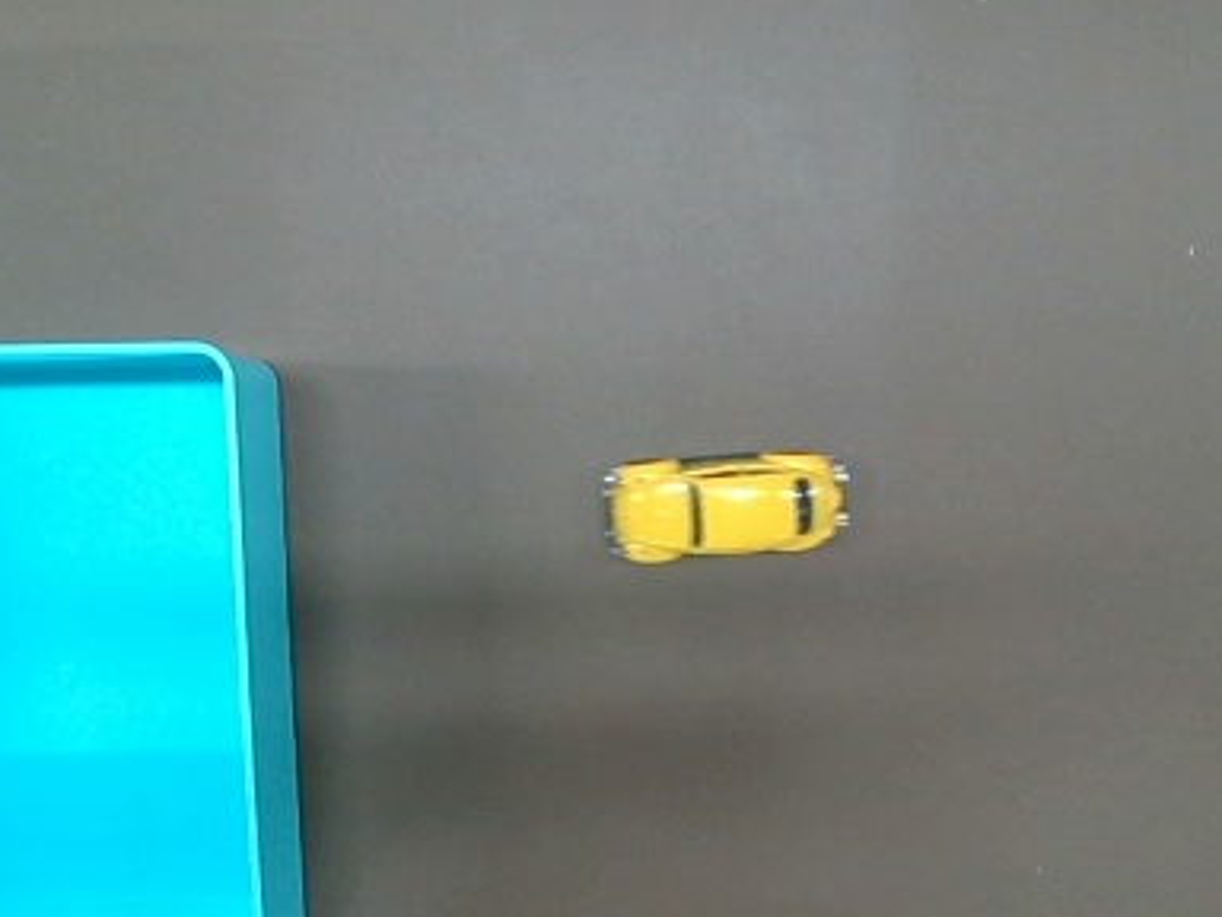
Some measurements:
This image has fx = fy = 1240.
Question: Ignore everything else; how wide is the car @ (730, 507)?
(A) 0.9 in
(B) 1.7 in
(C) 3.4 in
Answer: (B) 1.7 in

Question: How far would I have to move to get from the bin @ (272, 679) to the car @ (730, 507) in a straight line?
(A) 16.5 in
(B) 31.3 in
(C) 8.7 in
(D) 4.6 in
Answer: (C) 8.7 in

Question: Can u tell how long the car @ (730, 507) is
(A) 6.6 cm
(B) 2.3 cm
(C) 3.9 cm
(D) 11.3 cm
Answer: (D) 11.3 cm

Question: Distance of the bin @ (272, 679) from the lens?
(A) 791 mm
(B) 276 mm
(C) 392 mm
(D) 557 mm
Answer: (D) 557 mm

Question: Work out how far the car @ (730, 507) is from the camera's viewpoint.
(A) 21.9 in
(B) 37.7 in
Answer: (A) 21.9 in

